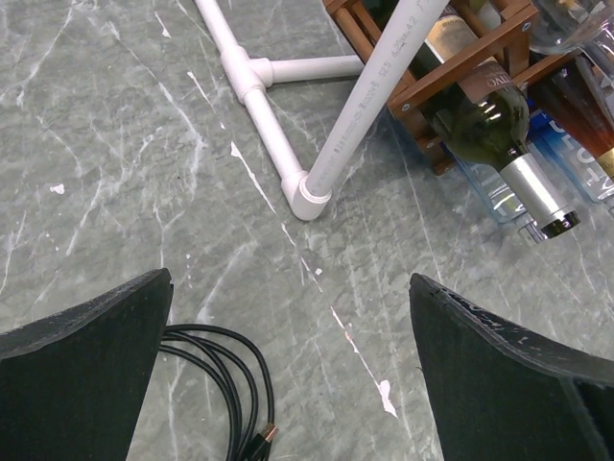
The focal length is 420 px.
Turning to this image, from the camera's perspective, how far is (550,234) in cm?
32.9

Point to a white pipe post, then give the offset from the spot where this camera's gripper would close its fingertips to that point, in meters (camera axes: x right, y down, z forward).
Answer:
[360, 106], offset (0.045, -0.108, 0.150)

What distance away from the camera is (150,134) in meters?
0.440

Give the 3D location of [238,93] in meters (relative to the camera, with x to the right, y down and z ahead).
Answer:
(-0.079, -0.158, 0.479)

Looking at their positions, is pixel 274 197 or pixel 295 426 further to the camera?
pixel 274 197

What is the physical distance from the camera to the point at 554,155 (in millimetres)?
524

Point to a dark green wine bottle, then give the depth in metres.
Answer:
(488, 136), 0.343 metres

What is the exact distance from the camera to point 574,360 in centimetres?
7.6

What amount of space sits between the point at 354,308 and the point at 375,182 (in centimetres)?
16.2

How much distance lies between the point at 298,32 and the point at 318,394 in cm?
48.3

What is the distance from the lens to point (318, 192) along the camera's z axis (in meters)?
0.393

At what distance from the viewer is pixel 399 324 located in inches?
16.40

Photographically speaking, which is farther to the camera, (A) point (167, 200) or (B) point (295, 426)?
(A) point (167, 200)

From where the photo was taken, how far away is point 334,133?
33.4cm

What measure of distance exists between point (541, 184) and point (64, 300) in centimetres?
40.2

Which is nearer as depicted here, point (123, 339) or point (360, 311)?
point (123, 339)

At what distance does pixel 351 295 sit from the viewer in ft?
1.367

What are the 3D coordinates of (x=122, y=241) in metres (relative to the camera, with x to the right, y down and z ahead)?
(-0.169, 0.010, 0.378)

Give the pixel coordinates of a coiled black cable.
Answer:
[226,384]

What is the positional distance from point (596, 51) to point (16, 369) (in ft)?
1.403
